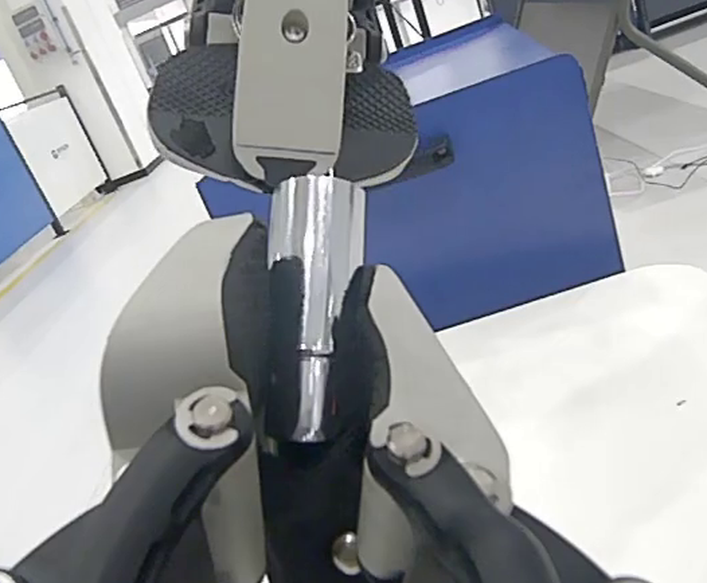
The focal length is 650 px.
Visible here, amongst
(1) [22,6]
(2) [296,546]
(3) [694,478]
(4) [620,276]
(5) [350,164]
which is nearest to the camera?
(2) [296,546]

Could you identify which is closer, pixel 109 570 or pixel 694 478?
pixel 109 570

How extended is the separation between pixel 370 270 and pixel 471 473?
45mm

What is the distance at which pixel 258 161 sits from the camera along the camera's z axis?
0.122 metres

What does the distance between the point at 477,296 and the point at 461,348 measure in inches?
3.75

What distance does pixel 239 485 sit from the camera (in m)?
0.085

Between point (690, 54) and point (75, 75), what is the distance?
4897 millimetres

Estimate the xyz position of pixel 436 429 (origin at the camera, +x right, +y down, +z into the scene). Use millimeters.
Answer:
(12, 20, 94)

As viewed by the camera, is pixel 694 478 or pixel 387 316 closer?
pixel 387 316

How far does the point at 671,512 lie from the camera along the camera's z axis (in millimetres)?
387

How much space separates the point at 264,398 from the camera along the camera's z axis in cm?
10.7

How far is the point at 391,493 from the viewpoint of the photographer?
84mm

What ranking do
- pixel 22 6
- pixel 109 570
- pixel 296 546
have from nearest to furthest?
pixel 109 570 < pixel 296 546 < pixel 22 6

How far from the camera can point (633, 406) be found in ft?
1.561

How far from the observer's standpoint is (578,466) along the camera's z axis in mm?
443

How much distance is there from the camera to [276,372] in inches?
4.32

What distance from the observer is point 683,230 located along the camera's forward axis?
194.9 centimetres

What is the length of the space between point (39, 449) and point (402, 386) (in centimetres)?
230.9

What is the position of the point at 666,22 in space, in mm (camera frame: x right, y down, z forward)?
(1958, -1687, 4066)

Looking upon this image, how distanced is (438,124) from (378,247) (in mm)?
143

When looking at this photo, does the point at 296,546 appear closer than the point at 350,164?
Yes

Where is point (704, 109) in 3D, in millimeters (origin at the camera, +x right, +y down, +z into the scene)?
(1459, -756, 2715)

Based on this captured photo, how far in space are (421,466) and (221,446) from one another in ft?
0.087
